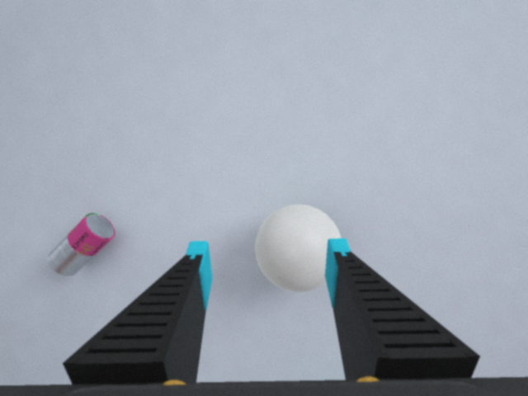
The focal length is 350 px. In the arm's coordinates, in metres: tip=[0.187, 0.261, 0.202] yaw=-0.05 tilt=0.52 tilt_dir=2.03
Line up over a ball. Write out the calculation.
Ball: pixel (295, 247)
Going straight down, the gripper lands at: (320, 214)
Error right in the image: about -0.015 m
Error up in the image: about -0.020 m
Image right, in the arm's axes = (cos(yaw), sin(yaw)) = (cos(-0.05), sin(-0.05)) = (0.999, -0.050)
Image up, in the arm's axes = (-sin(yaw), cos(yaw)) = (0.050, 0.999)
Move = error right * image right + error up * image up = -0.015 * (0.999, -0.050) + (-0.020) * (0.050, 0.999) = (-0.016, -0.019) m
Target = tip + move = (0.187, 0.261) + (-0.016, -0.019) = (0.171, 0.242) m
Length of the move = sqrt((-0.016)^2 + (-0.019)^2) = 0.025 m
Already lined up (within 0.02 m)? 0.025 >= 0.02, so no
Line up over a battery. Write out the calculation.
Battery: pixel (81, 244)
Going straight down, the gripper lands at: (320, 214)
Error right in the image: about -0.227 m
Error up in the image: about -0.030 m
Image right, in the arm's axes = (cos(yaw), sin(yaw)) = (cos(-0.05), sin(-0.05)) = (0.999, -0.050)
Image up, in the arm's axes = (-sin(yaw), cos(yaw)) = (0.050, 0.999)
Move = error right * image right + error up * image up = -0.227 * (0.999, -0.050) + (-0.030) * (0.050, 0.999) = (-0.228, -0.019) m
Target = tip + move = (0.187, 0.261) + (-0.228, -0.019) = (-0.041, 0.242) m
Length of the move = sqrt((-0.228)^2 + (-0.019)^2) = 0.229 m
Already lined up (within 0.02 m)? 0.229 >= 0.02, so no
